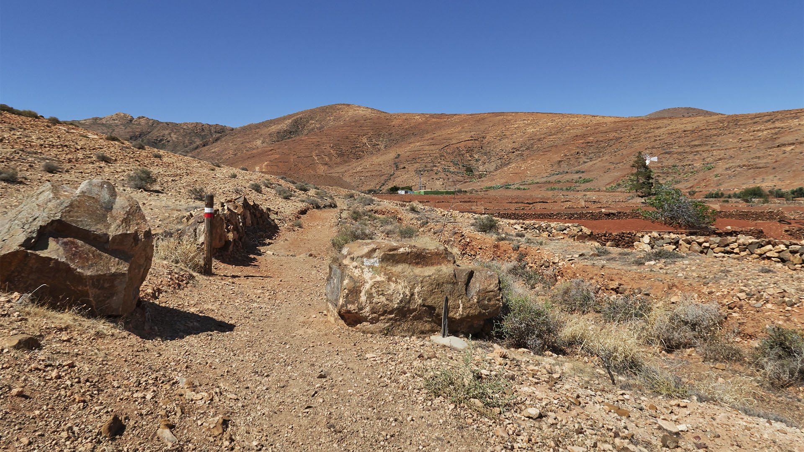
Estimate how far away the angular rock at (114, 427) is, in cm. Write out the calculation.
Endpoints: (102, 435), (120, 419)
Actual size ~ 17.0 cm
Size in the image = sqrt((120 - 102)**2 + (435 - 419)**2) = 24 px
Focal length ~ 390 px
Distance from the camera = focal length * actual size / size in the image = 390 * 17.0 / 24 = 276.2 cm
